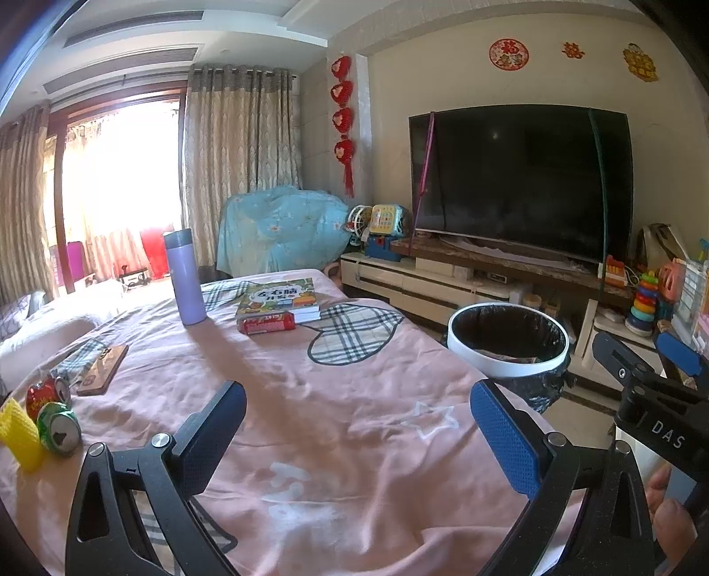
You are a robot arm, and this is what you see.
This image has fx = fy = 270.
[request] Guess how far the pink tablecloth at (346, 443) is from the lens.
[reply] 242 mm
[request] For this image, determine the depth of the purple flask at (184, 276).
[reply] 478 mm
[request] From the camera's point of view, is the surface at (558, 362) or the surface at (196, 253) farther away?
[reply] the surface at (196, 253)
[request] Is the surface at (329, 182) more remote from the camera than the surface at (426, 395)?
[reply] yep
[request] Between the surface at (347, 289) and the surface at (407, 298), which is nearer the lens?
[reply] the surface at (407, 298)
[request] camera to the surface at (371, 504) distance pls
[reply] 178 mm
